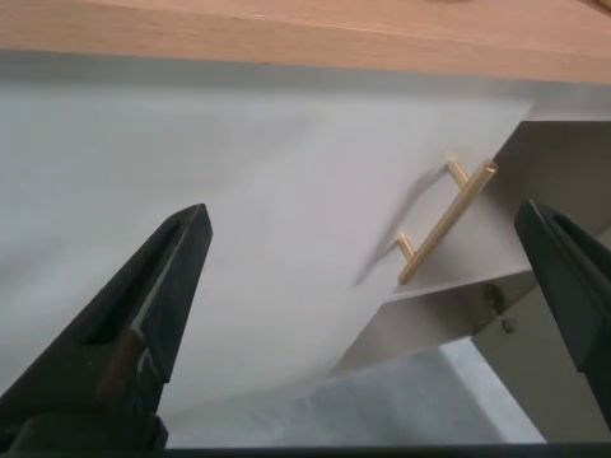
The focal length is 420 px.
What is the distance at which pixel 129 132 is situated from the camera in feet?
0.675

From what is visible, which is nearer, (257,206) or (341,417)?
(257,206)

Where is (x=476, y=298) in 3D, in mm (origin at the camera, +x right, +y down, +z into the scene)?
(365, 148, 861)

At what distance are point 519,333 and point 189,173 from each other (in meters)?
0.750

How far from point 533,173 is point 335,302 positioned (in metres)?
0.484

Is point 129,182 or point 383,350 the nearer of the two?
point 129,182

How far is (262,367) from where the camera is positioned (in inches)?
22.45

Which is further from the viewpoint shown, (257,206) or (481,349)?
(481,349)

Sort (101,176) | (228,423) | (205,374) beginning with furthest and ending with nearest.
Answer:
(228,423)
(205,374)
(101,176)

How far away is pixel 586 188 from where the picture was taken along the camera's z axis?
24.73 inches

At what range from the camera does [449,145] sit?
30.4 centimetres

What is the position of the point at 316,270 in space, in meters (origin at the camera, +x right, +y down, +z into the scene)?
(0.010, 0.039, 0.387)

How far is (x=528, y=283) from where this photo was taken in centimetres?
74.3

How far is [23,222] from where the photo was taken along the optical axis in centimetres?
22.4

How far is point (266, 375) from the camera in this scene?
0.609 meters

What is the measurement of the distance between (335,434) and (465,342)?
403 mm

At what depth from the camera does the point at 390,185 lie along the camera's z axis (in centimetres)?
31.7

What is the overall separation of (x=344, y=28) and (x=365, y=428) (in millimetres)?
822

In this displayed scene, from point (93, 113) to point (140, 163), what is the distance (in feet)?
0.119

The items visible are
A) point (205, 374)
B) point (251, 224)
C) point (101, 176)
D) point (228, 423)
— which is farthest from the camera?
point (228, 423)

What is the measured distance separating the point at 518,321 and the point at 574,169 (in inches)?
11.91

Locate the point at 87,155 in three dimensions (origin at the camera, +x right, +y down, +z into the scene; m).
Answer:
(-0.104, -0.035, 0.206)

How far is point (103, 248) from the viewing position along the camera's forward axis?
0.262 meters
